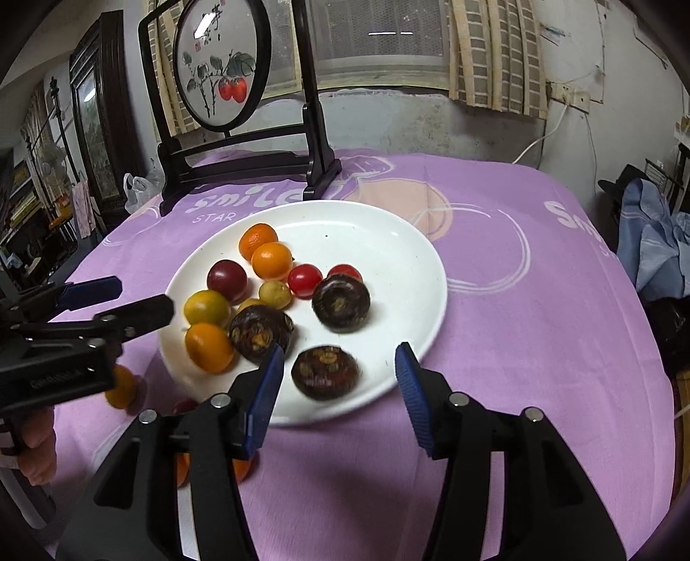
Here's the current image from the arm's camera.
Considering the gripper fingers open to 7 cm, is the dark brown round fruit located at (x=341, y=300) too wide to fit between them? no
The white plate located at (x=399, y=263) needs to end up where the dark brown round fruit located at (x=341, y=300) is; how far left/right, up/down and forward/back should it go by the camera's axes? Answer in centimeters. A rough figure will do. left 5 cm, down 3 cm and back 6 cm
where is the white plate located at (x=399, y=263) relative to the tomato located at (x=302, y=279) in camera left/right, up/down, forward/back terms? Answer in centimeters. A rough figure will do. right 9 cm, up 1 cm and forward 2 cm
